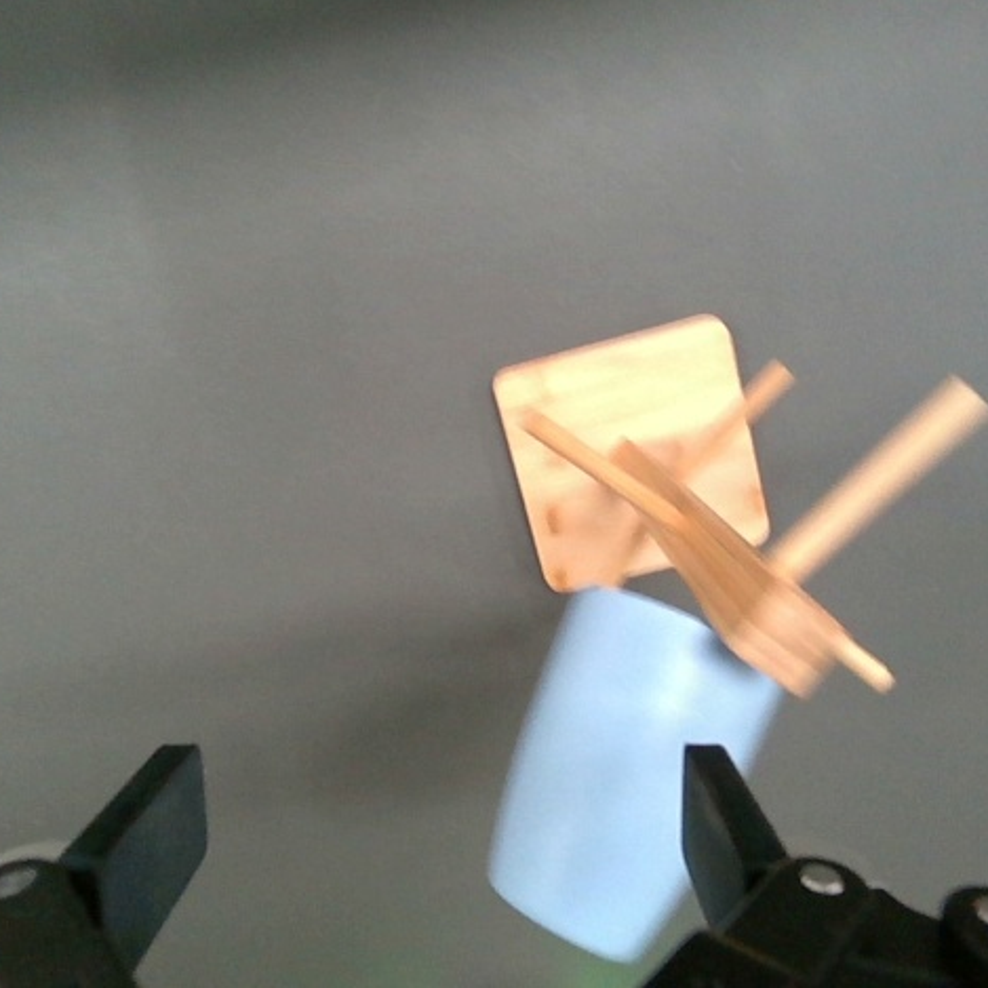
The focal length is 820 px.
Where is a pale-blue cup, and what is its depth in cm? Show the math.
Position in the image: (639, 681)
Endpoints: (549, 929), (690, 616)
Size in pixels = √((690 - 549)² + (929 - 616)²) = 343 px
Actual size ≈ 11.7 cm
Depth = focal length × actual size / size in pixels = 820 × 11.7 / 343 = 28.0 cm
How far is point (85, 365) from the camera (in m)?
0.565
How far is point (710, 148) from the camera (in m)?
0.531
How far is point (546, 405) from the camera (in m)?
0.552
